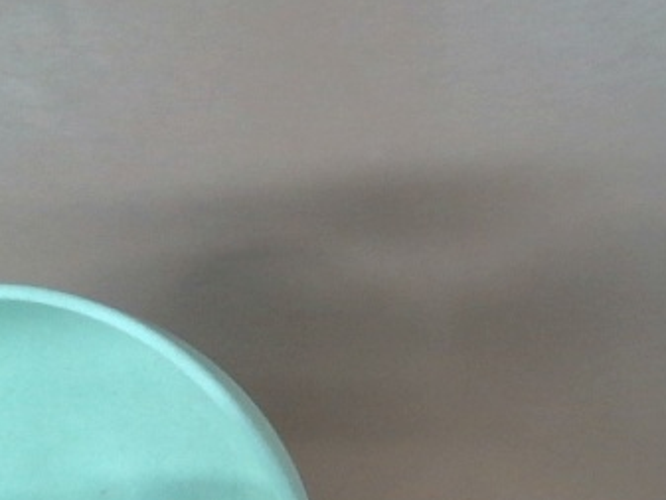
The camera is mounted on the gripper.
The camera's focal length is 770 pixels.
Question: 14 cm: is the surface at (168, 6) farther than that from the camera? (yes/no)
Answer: yes

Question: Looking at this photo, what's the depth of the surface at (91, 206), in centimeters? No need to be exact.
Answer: about 37 cm

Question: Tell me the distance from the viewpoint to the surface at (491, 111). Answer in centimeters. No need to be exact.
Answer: about 31 cm

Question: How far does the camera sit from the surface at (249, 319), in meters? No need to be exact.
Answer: about 0.36 m

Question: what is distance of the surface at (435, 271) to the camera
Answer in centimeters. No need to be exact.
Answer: about 33 cm

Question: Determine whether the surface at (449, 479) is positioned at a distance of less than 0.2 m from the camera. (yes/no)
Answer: no

